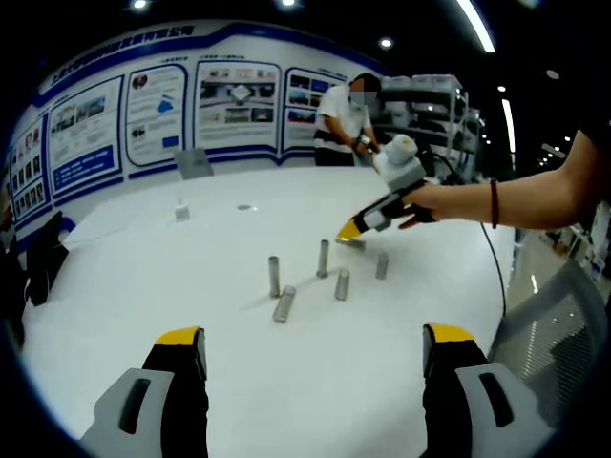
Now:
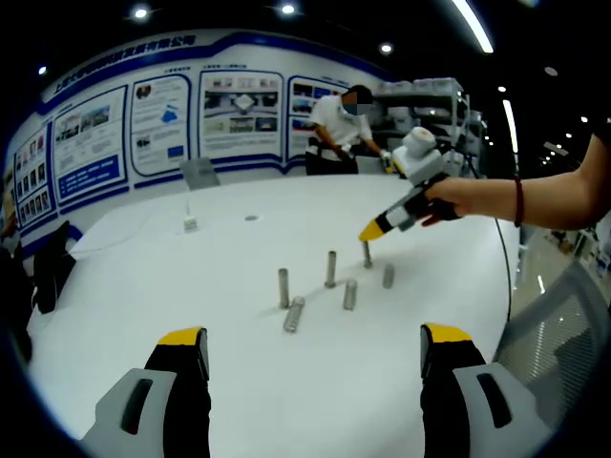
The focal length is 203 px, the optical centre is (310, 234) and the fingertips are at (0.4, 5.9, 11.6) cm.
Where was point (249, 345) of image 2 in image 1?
[239, 337]
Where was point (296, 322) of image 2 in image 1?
[287, 312]
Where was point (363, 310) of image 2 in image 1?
[355, 301]
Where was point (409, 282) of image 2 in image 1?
[402, 275]
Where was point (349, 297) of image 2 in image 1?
[342, 287]
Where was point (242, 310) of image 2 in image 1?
[231, 300]
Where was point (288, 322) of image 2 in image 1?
[279, 313]
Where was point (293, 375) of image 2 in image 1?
[284, 368]
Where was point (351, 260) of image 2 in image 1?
[344, 250]
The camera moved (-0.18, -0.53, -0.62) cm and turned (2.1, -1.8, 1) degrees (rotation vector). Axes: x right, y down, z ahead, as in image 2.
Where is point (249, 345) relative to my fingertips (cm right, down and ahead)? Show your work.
Same point in image 1: (239, 337)
Lens distortion: too large to triangulate
Estimated depth ≈ 19.5 cm
Right of the camera ≈ -6.8 cm
Down from the camera ≈ 12.5 cm
From the fingertips = (right, down, depth) - fingertips = (-6.8, 12.5, 19.5) - (0.4, 5.9, 11.6) = (-7.2, 6.6, 7.9) cm
If I closed now, would that point be between the fingertips? no
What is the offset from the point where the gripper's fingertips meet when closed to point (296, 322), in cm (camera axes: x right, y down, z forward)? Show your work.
Same point in image 1: (287, 312)
Lens distortion: small
With the camera's turn undone = (287, 312) rotated by (-2.1, 1.8, -1) degrees = (295, 321)
Parallax in x = 295 - 296 = -1 px, too small to triangulate
Estimated depth ≈ 22.6 cm
Right of the camera ≈ -1.7 cm
Down from the camera ≈ 10.6 cm
From the fingertips = (right, down, depth) - fingertips = (-1.7, 10.6, 22.6) - (0.4, 5.9, 11.6) = (-2.1, 4.7, 11.0) cm
If I closed now, would that point be between the fingertips? no
